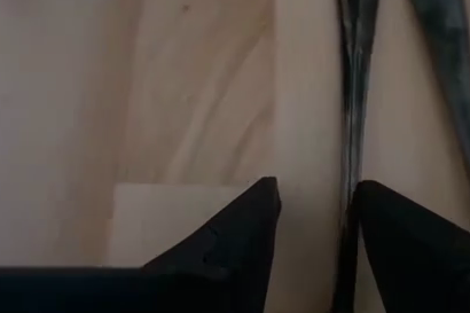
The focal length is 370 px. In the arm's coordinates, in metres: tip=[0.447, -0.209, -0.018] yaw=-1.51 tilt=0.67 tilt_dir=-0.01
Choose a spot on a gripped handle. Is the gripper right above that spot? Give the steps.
Gripped handle: at (354, 98)
Where the gripper would land: (322, 200)
Gap right in the image ≈ 0.011 m
Gap up in the image ≈ 0.030 m
Image right, in the arm's axes = (cos(yaw), sin(yaw)) = (cos(-1.51), sin(-1.51)) = (0.061, -0.998)
Image up, in the arm's axes = (-sin(yaw), cos(yaw)) = (0.998, 0.061)
Move = gap right × image right + gap up × image up = 0.011 × (0.061, -0.998) + 0.030 × (0.998, 0.061) = (0.031, -0.009) m
New position = tip + move = (0.447, -0.209) + (0.031, -0.009) = (0.478, -0.218) m
Length of the move = √(0.031² + (-0.009)²) = 0.032 m
Lined up (within 0.02 m)? 0.032 ≥ 0.02, so no
